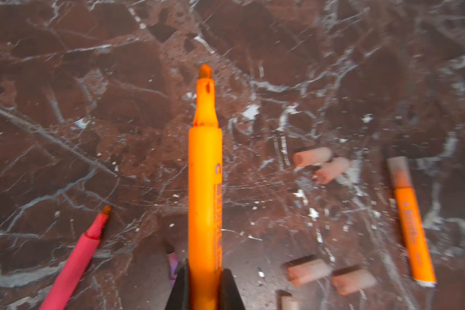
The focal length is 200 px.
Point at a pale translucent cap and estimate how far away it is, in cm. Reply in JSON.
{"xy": [397, 163], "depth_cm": 23.9}
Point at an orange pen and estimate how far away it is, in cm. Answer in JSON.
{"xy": [411, 222], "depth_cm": 22.3}
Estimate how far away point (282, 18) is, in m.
0.259
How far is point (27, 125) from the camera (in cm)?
18.1
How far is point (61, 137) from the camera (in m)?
0.184
